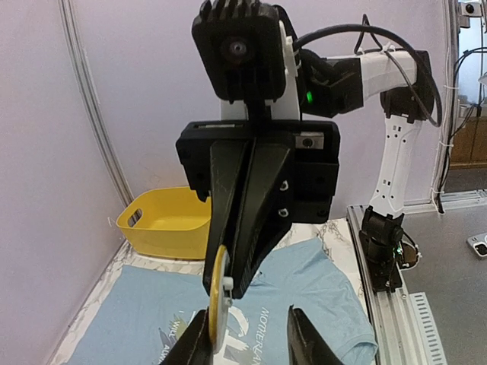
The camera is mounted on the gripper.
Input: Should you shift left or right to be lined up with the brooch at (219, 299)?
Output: Left
